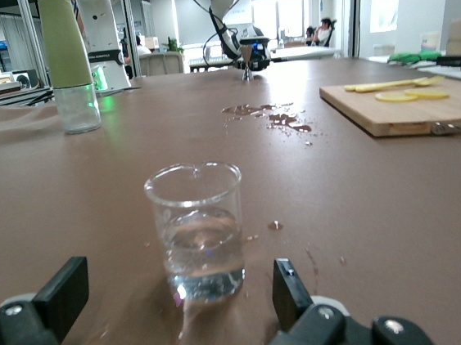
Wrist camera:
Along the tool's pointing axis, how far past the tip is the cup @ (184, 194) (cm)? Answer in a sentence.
The gripper's remaining advance to be level with the cup @ (184, 194) is 3.1 cm.

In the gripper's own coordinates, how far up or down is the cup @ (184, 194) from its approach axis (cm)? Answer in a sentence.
The TCP, moving up or down in the tool frame to center on the cup @ (184, 194), needs to go 3.0 cm up.

